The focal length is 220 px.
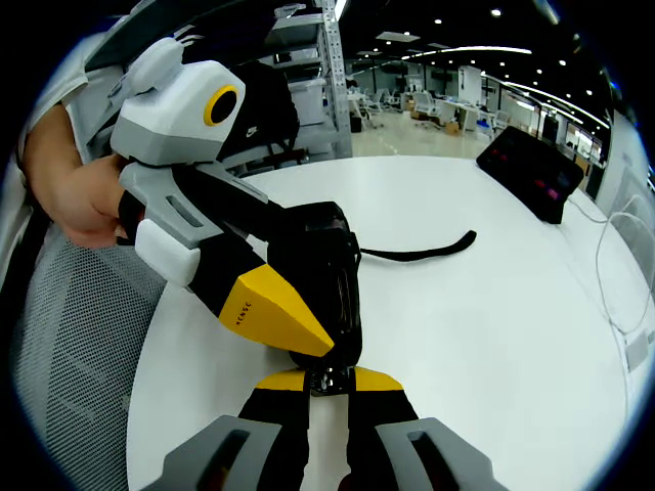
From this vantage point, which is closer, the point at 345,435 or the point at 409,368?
the point at 345,435

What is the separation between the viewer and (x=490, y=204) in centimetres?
25.8

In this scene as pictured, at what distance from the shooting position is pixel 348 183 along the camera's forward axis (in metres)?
0.324

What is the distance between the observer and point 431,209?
0.842ft

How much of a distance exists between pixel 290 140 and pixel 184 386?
34.50 inches

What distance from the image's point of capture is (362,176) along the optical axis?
13.36 inches

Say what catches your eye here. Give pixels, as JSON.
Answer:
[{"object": "mesh chair seat", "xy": [87, 338]}]

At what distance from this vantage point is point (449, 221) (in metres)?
0.236

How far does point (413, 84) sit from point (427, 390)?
5848 millimetres

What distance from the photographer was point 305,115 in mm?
864

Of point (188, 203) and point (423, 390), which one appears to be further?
point (423, 390)

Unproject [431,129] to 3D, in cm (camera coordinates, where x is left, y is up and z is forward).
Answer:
(-186.2, 242.4, 313.5)

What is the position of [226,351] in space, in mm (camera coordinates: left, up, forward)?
(85, -74, 152)

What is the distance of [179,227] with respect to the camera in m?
0.072

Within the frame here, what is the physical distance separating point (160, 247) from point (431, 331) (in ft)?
0.580

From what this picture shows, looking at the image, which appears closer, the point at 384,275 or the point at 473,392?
the point at 473,392

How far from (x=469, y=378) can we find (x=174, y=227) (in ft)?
0.640

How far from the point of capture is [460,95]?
10.476ft
